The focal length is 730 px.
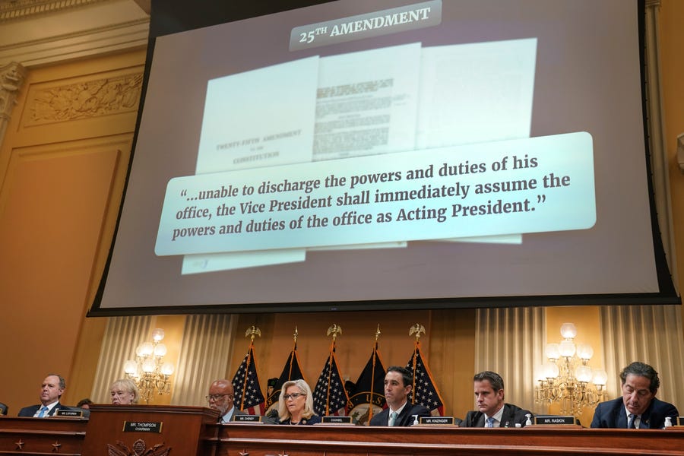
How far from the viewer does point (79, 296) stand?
7066 millimetres

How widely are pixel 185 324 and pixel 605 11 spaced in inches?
167

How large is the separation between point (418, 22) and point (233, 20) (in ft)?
6.16

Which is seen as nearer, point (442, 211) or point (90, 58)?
point (442, 211)

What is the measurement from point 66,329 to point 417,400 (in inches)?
144

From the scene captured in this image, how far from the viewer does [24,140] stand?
324 inches

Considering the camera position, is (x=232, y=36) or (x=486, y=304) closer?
(x=486, y=304)

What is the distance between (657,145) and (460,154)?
155cm

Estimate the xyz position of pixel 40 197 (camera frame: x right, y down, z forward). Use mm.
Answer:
(-3205, -319, 7738)

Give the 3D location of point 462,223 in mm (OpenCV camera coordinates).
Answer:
(822, -34, 4965)

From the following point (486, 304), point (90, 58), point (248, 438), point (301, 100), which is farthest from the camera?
point (90, 58)

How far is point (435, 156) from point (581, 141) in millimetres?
1005

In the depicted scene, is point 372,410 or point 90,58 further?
point 90,58

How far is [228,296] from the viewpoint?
18.3ft

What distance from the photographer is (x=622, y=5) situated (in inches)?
200

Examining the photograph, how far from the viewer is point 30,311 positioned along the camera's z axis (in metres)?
7.22

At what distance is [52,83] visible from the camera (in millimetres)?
8484

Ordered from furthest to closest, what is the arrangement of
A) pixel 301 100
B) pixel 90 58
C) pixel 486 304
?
pixel 90 58 > pixel 301 100 > pixel 486 304

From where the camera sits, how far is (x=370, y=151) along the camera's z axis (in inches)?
216

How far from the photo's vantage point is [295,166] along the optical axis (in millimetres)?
5742

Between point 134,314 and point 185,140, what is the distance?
1.58 m

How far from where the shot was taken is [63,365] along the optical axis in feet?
22.4

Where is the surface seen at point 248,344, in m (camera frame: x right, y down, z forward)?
(-0.79, 0.99, 6.19)
